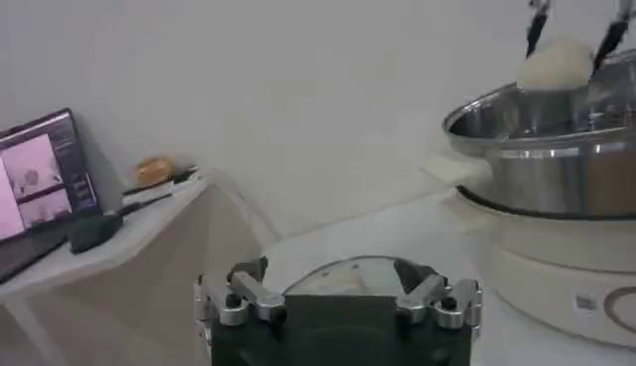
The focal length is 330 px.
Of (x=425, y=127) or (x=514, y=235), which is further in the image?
(x=425, y=127)

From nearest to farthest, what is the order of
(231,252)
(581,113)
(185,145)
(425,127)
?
(581,113) → (425,127) → (185,145) → (231,252)

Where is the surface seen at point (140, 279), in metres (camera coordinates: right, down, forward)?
(-0.469, 0.243, 0.857)

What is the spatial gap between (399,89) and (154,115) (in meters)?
0.542

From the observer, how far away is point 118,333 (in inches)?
36.05

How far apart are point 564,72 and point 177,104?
69.1cm

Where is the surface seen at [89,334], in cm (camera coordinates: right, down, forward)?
(-65.3, 41.9, 92.7)

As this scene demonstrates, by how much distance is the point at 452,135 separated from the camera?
36.3 centimetres

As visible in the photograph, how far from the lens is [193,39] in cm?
67.9

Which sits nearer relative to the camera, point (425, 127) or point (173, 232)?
point (425, 127)

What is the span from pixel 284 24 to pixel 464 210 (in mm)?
509

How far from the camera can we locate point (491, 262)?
1.300 ft

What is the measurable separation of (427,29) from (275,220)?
1.701ft

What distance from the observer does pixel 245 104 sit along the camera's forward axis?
2.326 ft

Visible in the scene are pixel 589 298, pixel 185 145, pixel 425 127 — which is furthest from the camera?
pixel 185 145

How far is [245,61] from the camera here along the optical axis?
0.682 metres

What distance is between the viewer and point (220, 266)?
2.723ft

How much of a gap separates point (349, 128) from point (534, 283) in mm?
459

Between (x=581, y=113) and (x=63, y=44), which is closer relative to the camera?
(x=581, y=113)

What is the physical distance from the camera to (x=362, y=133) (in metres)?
0.706

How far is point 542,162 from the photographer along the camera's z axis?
0.269 metres

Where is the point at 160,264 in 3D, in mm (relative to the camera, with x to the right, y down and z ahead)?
(-407, 197, 840)

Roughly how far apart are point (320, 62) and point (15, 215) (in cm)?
78.0
